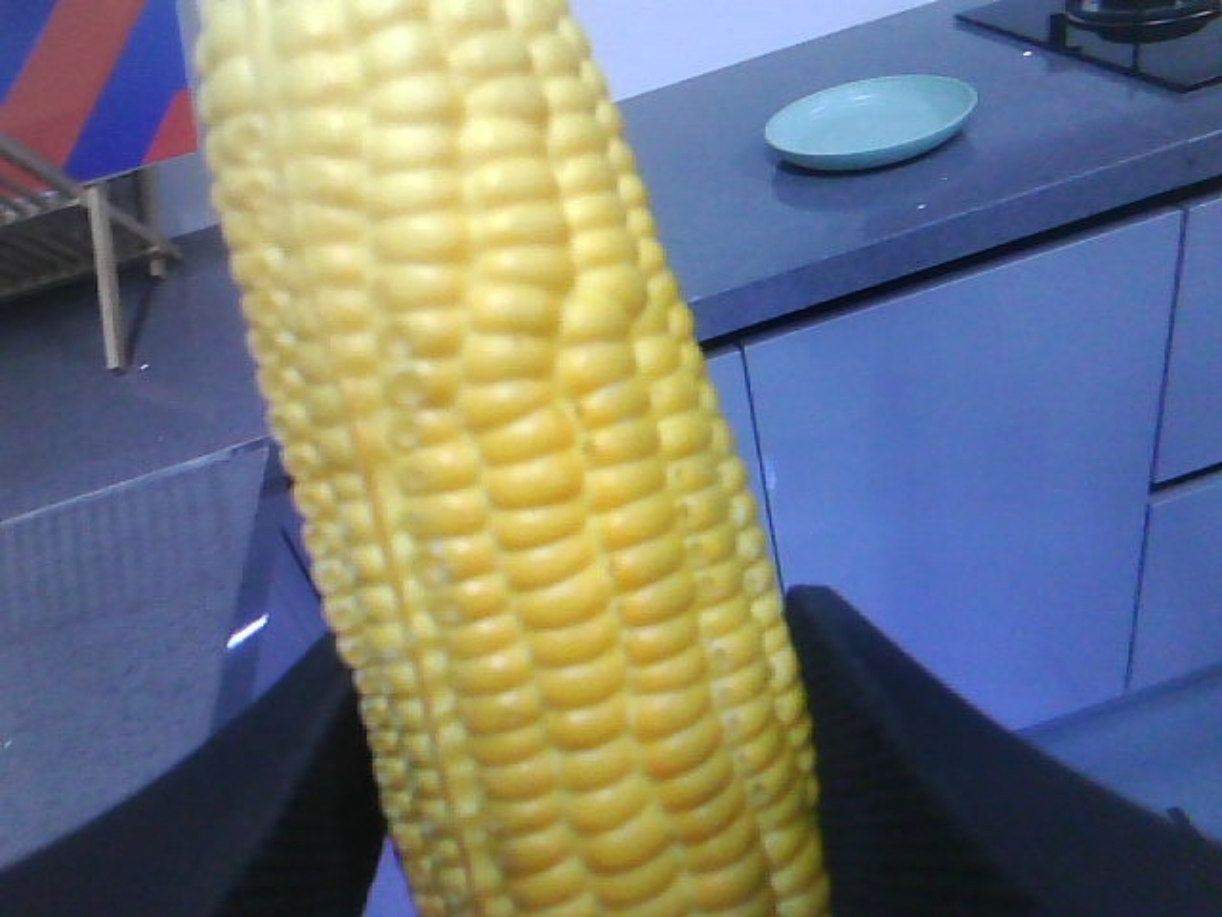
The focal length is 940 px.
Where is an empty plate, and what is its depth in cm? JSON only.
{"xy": [871, 121], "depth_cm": 101.1}
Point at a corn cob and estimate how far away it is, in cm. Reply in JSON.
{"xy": [533, 478], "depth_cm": 8.1}
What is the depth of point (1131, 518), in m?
1.101
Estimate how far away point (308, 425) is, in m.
0.086
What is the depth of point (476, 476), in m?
0.081
